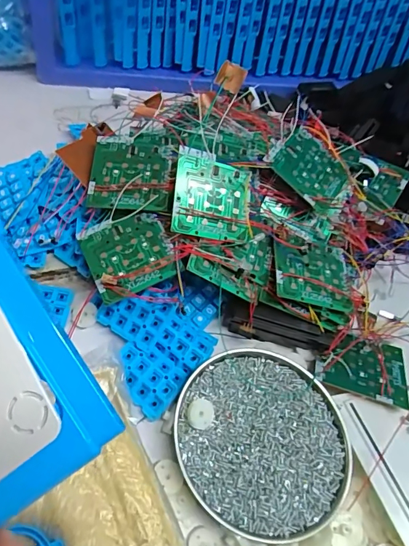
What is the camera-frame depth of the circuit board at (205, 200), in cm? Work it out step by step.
Opposite edges: (207, 153), (207, 239)
Physical span across the view ≈ 7.4 cm
Span in the image = 239 - 153 = 86 px
Focal length ≈ 420 px
Depth = focal length · physical span / span in the image = 420 · 7.4 / 86 = 36.1 cm
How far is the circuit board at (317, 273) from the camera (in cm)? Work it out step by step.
Opposite edges: (275, 277), (347, 277)
Physical span across the view ≈ 6.4 cm
Span in the image = 347 - 275 = 72 px
Depth = focal length · physical span / span in the image = 420 · 6.4 / 72 = 37.3 cm
